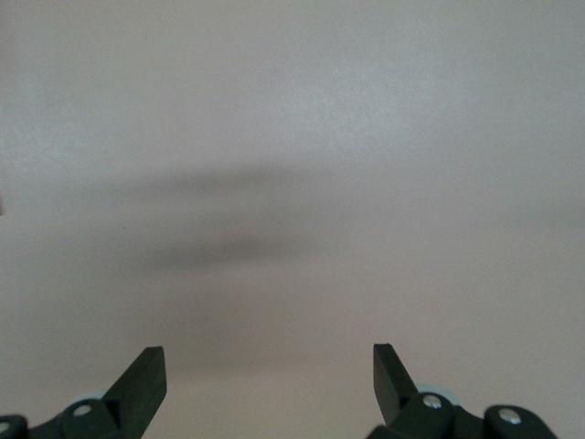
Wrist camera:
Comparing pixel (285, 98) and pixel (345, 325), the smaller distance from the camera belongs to pixel (285, 98).
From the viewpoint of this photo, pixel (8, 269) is 0.54 m away.
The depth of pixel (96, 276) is 0.55 m.
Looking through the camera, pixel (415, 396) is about 0.11 m away.
